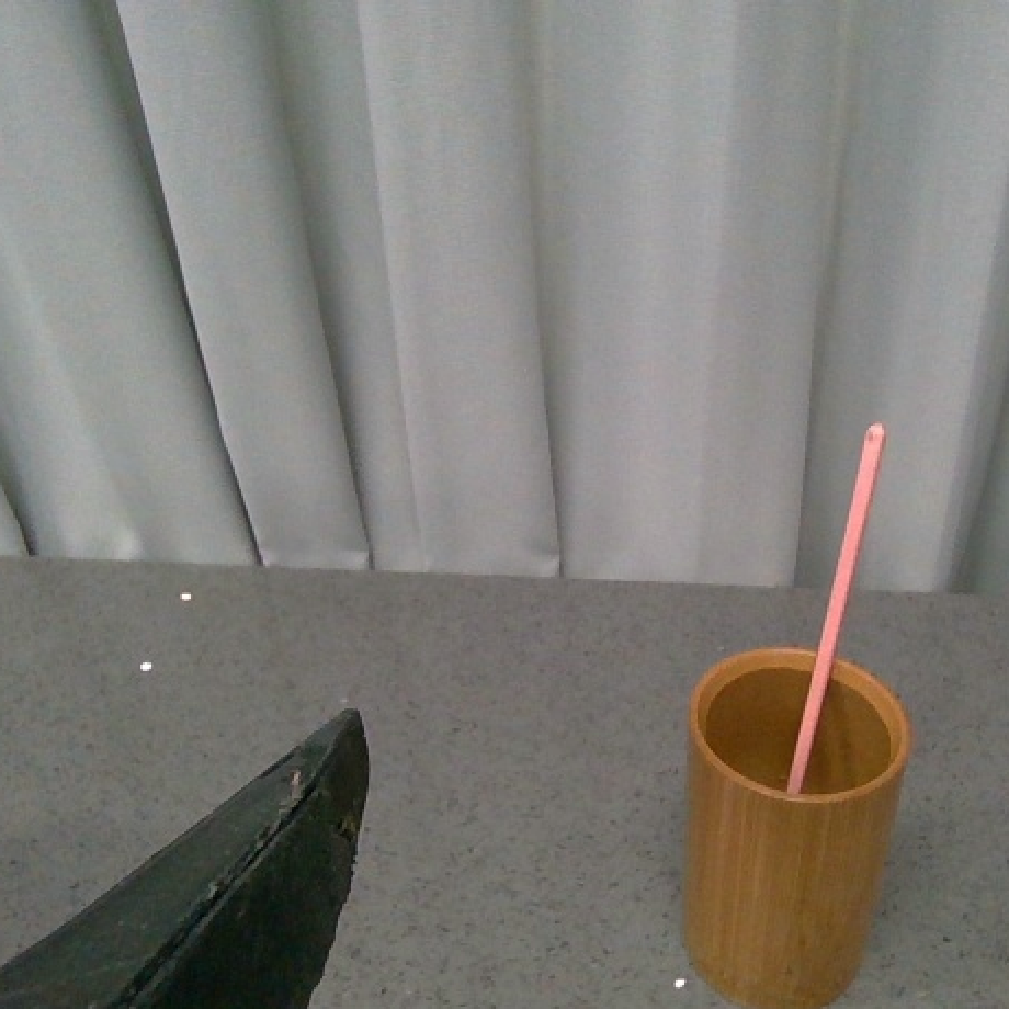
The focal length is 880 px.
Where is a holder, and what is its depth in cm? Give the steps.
Pixel: (790, 900)
Opposite edges: (689, 828), (888, 833)
Apparent size = √((888 − 689)² + (833 − 828)²) = 199 px
Physical size ≈ 7.4 cm
Distance from the camera = focal length × physical size / apparent size = 880 × 7.4 / 199 = 32.7 cm
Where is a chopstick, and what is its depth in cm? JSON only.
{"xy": [839, 595], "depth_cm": 34.2}
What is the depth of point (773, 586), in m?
0.63
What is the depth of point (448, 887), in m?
0.41
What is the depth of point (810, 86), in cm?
47.3
